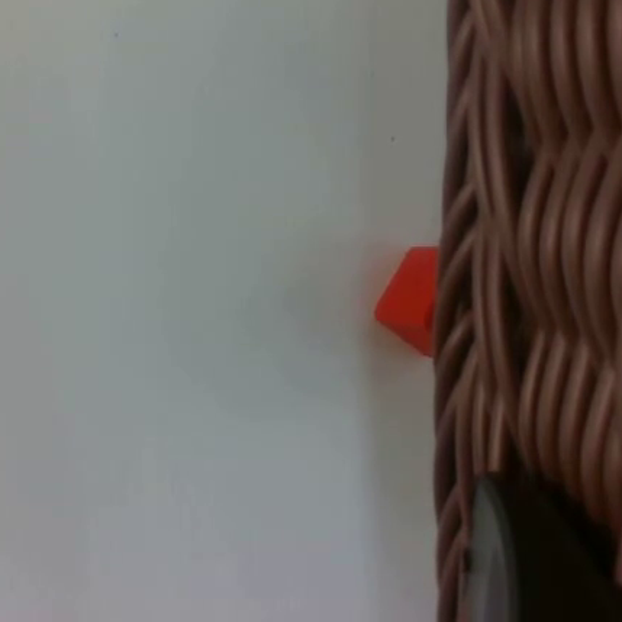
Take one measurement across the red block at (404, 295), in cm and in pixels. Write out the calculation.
Physical size ≈ 3.2 cm
Edge pixels: (402, 338), (408, 249)
Size in the image = √((408 - 402)² + (338 - 249)²) = 89 px
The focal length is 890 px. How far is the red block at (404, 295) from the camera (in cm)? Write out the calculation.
Distance from the camera = focal length × physical size / size in the image = 890 × 3.2 / 89 = 32.0 cm
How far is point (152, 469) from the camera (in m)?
0.289
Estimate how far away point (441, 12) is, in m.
0.327
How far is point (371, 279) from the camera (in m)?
0.319
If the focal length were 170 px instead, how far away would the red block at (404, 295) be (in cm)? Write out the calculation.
Distance from the camera = focal length × physical size / size in the image = 170 × 3.2 / 89 = 6.1 cm
